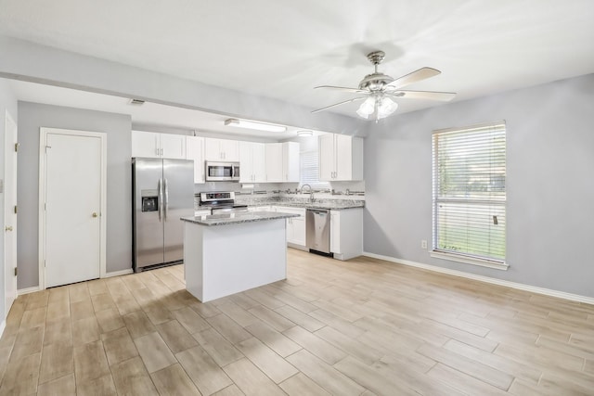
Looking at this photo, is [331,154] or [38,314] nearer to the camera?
[38,314]

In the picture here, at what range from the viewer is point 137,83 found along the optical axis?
2.79 metres

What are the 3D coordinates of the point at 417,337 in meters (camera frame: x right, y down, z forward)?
(1.05, 1.21, 2.54)

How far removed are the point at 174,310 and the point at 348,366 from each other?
195 cm

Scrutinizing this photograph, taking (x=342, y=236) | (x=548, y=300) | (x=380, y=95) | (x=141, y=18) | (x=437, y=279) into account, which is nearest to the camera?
(x=141, y=18)

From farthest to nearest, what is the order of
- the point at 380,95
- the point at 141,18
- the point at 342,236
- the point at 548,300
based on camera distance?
the point at 342,236 → the point at 548,300 → the point at 380,95 → the point at 141,18

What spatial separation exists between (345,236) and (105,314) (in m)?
3.59

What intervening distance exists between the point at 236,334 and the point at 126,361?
0.85m

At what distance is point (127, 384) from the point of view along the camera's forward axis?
6.43 feet

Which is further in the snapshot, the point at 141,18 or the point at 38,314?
the point at 38,314

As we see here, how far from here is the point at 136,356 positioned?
2.28m

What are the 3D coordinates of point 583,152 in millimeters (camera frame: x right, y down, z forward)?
(3153, -501, 3209)

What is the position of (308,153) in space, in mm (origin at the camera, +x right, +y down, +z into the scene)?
(266, -1020, 6672)

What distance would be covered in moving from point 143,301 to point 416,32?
3807mm

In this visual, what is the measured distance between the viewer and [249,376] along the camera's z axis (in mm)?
2029

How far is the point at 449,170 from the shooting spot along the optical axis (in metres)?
4.32

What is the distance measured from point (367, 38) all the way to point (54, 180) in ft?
13.9

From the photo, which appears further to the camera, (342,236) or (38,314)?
(342,236)

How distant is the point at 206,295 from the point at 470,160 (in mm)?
3912

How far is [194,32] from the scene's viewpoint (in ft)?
7.30

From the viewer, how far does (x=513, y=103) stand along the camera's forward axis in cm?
365

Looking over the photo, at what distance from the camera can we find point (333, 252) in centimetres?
520

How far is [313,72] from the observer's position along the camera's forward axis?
2992 mm
